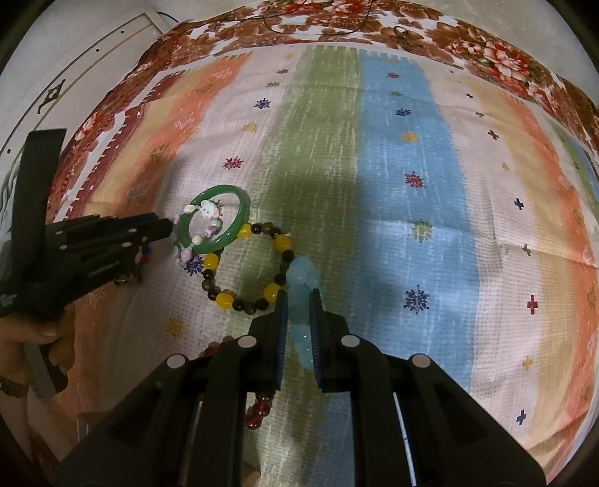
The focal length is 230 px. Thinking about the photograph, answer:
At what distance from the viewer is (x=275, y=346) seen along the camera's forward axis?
0.260 feet

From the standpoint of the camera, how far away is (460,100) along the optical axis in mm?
251

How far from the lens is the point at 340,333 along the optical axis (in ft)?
0.289

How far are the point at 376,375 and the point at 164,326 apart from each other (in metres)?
0.183

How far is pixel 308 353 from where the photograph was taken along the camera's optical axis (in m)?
0.114

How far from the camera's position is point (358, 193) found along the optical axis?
0.201m

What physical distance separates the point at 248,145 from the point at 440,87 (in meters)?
0.333

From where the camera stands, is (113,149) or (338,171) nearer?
(338,171)

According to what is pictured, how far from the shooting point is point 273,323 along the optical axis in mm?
91

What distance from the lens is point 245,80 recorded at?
0.314 metres

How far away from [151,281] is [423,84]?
18.44 inches

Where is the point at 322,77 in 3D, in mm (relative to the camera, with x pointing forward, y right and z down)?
(291, 35, -257)

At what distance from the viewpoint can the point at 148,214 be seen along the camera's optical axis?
19.1 centimetres

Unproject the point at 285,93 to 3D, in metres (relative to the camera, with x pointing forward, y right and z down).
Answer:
(0.281, -0.020, -0.213)

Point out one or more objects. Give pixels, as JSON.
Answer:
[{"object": "aqua bracelet", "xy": [301, 277]}]

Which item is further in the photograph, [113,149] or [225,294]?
[113,149]

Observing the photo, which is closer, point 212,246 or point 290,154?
point 212,246

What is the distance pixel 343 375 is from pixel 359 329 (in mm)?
95
